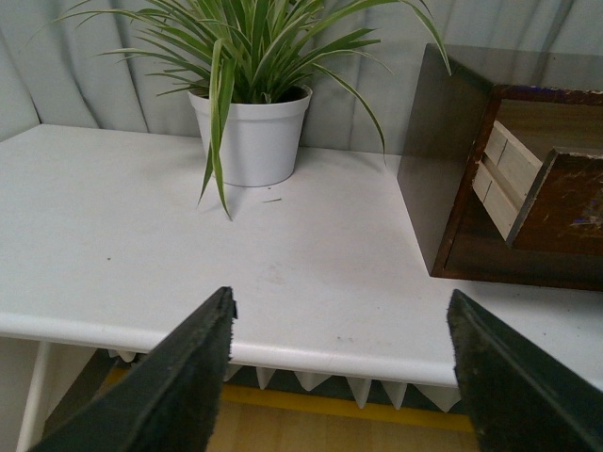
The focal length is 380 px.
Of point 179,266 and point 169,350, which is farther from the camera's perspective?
point 179,266

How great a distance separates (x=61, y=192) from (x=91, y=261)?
0.179 meters

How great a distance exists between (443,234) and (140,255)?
1.071 feet

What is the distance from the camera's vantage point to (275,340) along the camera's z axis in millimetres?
331

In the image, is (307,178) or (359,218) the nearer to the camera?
(359,218)

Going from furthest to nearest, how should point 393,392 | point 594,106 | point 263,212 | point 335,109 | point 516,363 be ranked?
point 393,392, point 335,109, point 263,212, point 594,106, point 516,363

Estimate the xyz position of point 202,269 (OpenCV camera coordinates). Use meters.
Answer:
(-0.107, 0.042, 0.405)

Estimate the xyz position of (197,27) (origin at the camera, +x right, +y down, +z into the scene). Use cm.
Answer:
(-13.4, -26.3, 48.2)

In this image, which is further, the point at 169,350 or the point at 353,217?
the point at 353,217

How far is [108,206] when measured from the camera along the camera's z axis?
498mm

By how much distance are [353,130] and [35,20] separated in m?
0.561

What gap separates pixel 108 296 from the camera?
14.34 inches

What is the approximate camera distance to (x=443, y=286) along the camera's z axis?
1.324ft

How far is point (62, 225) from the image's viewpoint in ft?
1.500

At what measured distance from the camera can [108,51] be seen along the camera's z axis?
62.8cm

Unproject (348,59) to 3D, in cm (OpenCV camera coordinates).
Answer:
(7.5, -27.2, 59.4)

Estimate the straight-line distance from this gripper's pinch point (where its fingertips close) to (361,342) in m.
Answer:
0.251

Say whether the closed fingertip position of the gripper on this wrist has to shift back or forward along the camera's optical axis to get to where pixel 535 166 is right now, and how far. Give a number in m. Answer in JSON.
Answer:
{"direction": "forward", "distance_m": 0.144}

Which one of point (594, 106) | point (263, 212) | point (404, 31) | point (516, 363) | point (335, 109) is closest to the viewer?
point (516, 363)

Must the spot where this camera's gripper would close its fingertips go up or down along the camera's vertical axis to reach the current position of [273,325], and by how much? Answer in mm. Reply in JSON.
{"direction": "down", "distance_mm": 68}

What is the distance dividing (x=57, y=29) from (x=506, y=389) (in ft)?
2.610

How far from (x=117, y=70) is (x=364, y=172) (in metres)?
0.466

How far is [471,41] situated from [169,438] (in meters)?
0.653

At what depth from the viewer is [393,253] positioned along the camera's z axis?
450 mm

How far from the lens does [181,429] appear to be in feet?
0.226

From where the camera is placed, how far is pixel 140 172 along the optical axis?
58.3cm

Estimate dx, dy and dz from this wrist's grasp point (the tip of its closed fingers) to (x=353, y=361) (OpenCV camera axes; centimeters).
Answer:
(3.5, 9.3, 21.9)
